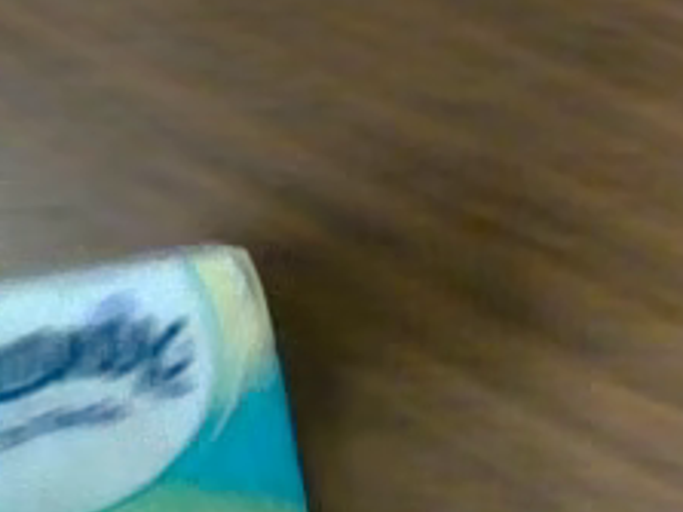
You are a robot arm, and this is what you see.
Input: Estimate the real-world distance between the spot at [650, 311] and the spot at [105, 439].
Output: about 6.2 cm
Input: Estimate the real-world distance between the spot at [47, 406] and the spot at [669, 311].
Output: about 6.9 cm
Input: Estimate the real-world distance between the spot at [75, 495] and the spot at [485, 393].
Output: about 5.1 cm
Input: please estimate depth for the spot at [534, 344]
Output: about 12.0 cm
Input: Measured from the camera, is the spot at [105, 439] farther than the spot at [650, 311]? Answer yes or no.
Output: no
